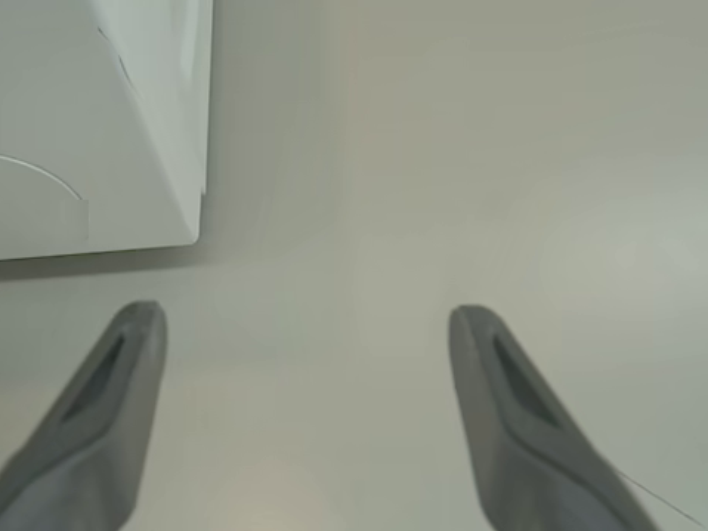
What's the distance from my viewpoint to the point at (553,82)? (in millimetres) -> 524 mm
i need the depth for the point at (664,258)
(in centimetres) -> 45.0 cm
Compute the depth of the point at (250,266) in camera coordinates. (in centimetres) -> 44.8 cm
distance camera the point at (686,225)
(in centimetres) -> 46.2 cm
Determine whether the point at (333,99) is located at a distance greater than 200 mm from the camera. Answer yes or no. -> yes
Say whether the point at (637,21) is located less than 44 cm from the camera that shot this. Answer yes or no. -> no
